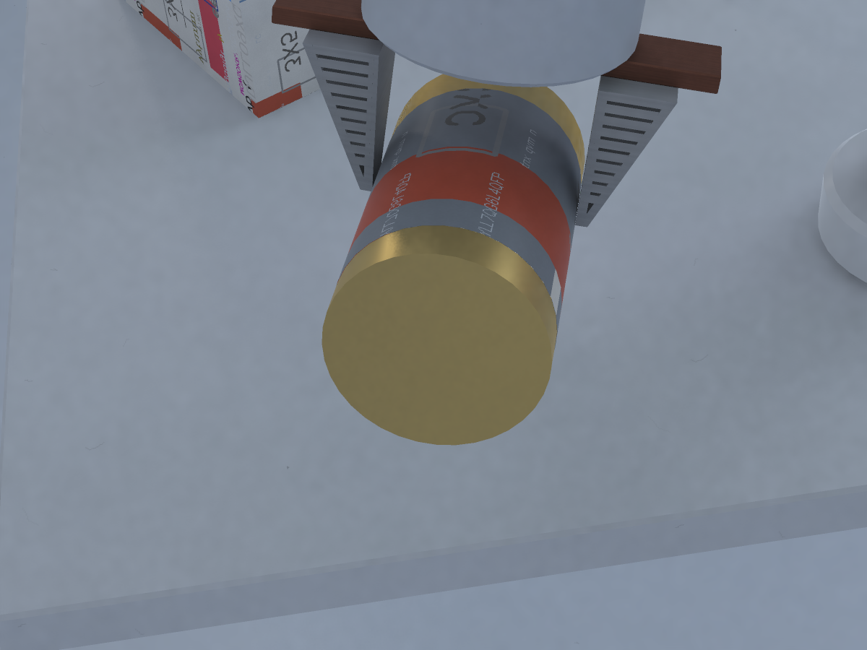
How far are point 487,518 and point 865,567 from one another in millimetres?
1103

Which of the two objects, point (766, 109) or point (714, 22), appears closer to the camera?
point (766, 109)

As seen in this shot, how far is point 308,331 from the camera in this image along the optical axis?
82.5 centimetres

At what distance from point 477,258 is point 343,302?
0.040 meters

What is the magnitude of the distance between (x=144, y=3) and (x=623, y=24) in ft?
1.972

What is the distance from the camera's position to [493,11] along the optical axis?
45.5 centimetres

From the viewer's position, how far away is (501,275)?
0.451 meters

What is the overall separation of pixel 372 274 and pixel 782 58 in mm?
567

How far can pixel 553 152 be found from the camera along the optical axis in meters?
0.520

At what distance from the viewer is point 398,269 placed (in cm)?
45.4

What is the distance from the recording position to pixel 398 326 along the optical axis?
1.525 ft

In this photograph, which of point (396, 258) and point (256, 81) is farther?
point (256, 81)

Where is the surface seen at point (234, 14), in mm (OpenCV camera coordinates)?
(-108, -169, 909)

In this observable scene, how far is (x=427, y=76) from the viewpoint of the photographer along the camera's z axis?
97.0cm

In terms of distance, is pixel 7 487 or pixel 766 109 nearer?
pixel 7 487

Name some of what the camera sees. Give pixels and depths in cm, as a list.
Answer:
- bottle [459,263]: 45.0 cm

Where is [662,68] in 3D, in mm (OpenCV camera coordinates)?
(67, -75, 490)

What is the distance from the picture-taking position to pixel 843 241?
820 mm
